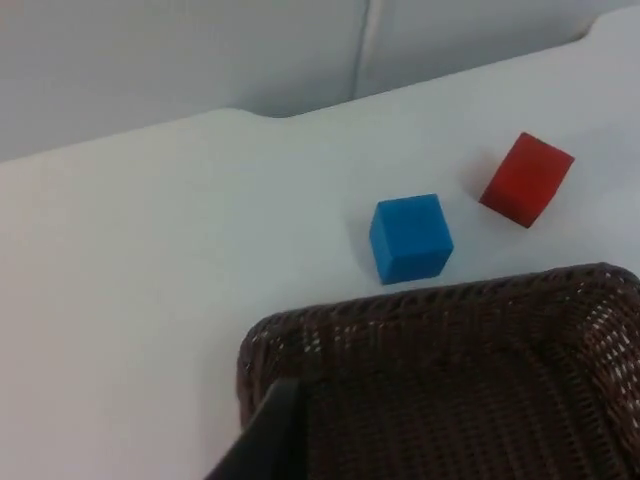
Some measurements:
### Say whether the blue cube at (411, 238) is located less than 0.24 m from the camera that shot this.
No.

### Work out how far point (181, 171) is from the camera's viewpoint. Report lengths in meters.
Approx. 0.523 m.

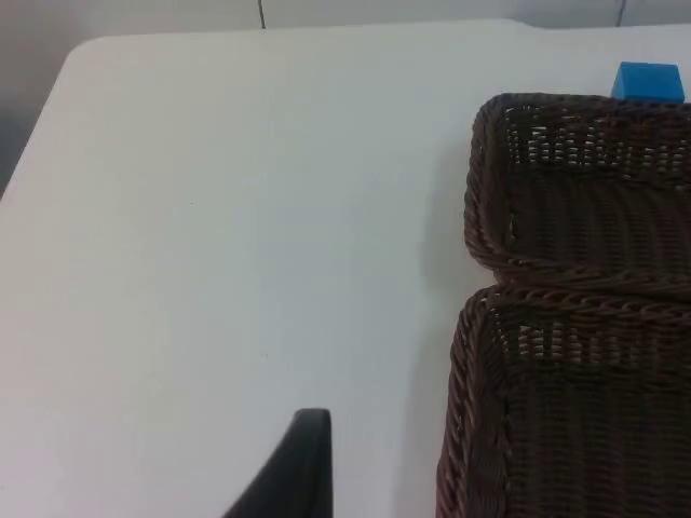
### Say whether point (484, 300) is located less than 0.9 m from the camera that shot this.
Yes.

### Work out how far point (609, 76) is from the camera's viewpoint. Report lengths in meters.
Approx. 0.658 m.

